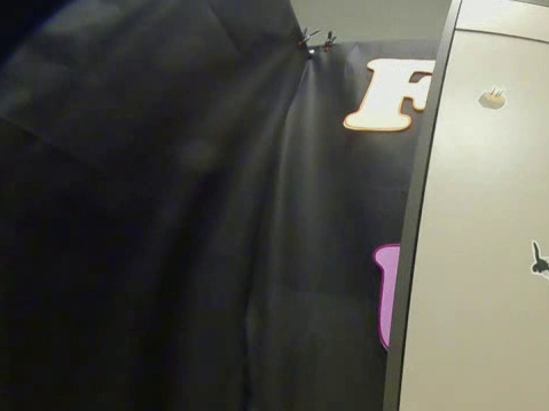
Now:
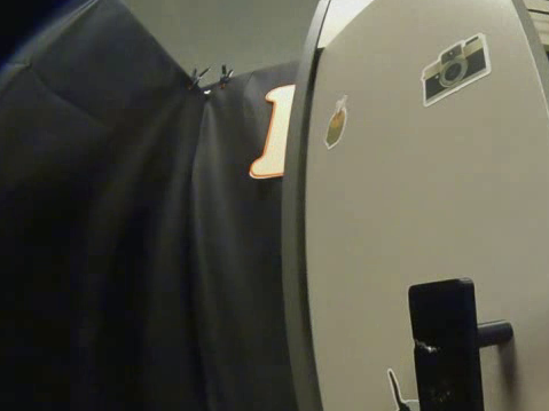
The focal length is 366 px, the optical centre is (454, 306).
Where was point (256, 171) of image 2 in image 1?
[350, 122]
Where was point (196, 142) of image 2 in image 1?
[295, 90]
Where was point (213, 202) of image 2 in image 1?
[302, 141]
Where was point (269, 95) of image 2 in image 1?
[370, 64]
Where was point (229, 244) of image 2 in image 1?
[310, 181]
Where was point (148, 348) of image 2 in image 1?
[212, 251]
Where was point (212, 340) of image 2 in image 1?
[269, 263]
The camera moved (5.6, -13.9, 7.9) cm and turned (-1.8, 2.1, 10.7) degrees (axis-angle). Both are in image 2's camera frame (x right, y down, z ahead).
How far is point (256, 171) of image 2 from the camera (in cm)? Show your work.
Match in image 1: (350, 122)
Lens distortion: too large to triangulate
Depth ≈ 65.7 cm
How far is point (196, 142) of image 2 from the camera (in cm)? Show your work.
Match in image 1: (295, 90)
Lens distortion: too large to triangulate
Depth ≈ 65.0 cm
